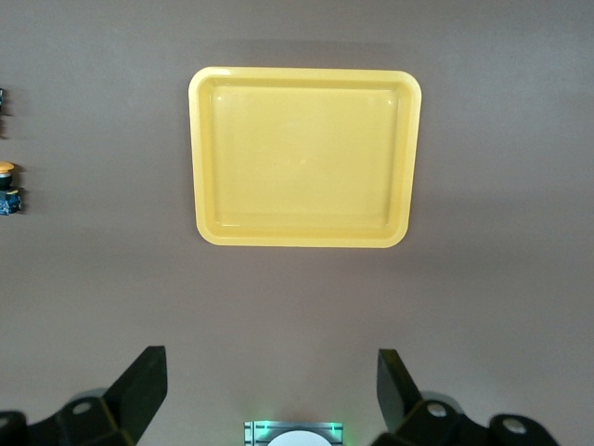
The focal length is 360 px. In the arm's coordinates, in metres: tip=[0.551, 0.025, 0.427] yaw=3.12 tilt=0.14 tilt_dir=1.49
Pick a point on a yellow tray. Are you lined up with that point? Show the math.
Yellow tray: pixel (306, 74)
Spot straight below the gripper: (291, 192)
Gap right in the image ≈ 0.024 m
Gap up in the image ≈ 0.175 m
Image right, in the arm's axes = (cos(yaw), sin(yaw)) = (cos(3.12), sin(3.12)) = (-1.000, 0.022)
Image up, in the arm's axes = (-sin(yaw), cos(yaw)) = (-0.022, -1.000)
Move = gap right × image right + gap up × image up = 0.024 × (-1.000, 0.022) + 0.175 × (-0.022, -1.000) = (-0.028, -0.174) m
Target = tip + move = (0.551, 0.025) + (-0.028, -0.174) = (0.523, -0.149) m
Distance to move = √((-0.028)² + (-0.174)²) = 0.176 m
Lined up (within 0.02 m)? 0.176 ≥ 0.02, so no
